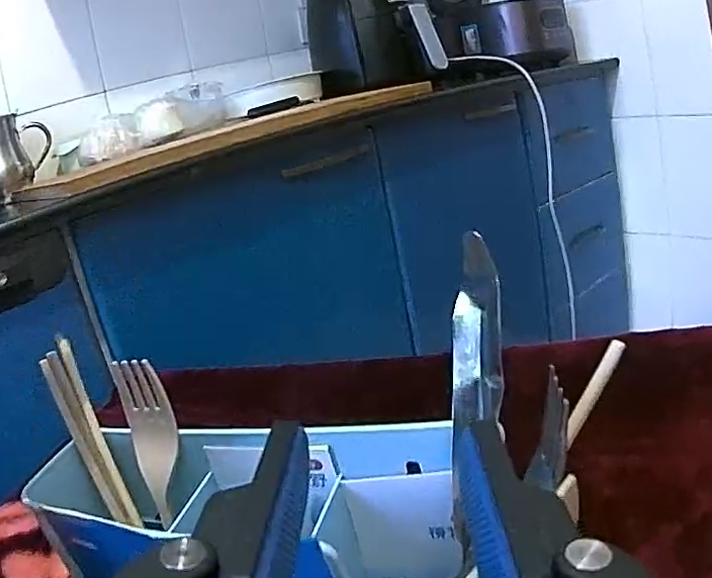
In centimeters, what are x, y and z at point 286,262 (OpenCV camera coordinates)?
(-9.4, -3.6, 83.6)

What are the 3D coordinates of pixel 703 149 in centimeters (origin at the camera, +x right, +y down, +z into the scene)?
(79.6, -32.1, 124.0)

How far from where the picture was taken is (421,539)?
23.6 cm

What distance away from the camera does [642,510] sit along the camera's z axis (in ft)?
0.948

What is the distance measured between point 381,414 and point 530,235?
32.97 inches

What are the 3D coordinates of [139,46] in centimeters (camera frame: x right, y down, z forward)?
(-44.6, -49.1, 114.4)

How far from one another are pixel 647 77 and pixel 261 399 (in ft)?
4.022

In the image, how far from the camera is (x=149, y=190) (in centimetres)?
69.6

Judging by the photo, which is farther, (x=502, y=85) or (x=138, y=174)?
(x=502, y=85)

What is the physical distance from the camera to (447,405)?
1.457ft

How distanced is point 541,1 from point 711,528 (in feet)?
4.088

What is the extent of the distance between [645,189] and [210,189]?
3.619ft

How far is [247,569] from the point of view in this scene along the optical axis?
0.257 ft

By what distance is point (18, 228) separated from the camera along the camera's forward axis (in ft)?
1.947

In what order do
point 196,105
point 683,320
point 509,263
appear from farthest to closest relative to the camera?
point 683,320
point 509,263
point 196,105

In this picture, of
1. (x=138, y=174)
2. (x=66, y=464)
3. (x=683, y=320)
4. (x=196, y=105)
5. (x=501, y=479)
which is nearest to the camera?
(x=501, y=479)

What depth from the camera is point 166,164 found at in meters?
0.684

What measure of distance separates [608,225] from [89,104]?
119.0 cm

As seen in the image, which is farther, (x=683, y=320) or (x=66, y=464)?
(x=683, y=320)

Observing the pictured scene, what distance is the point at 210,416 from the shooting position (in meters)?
0.500

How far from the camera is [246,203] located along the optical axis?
0.785m

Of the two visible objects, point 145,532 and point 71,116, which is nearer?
point 145,532

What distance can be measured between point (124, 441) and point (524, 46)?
1239 mm
